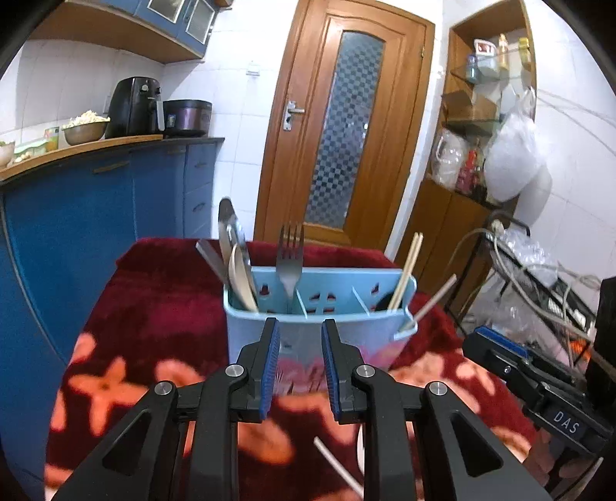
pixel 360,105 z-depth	111.1 cm.
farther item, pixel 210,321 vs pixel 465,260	Pixel 465,260.
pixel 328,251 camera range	51.9 cm.
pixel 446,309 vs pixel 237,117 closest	Pixel 446,309.
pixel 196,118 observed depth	96.5 cm.
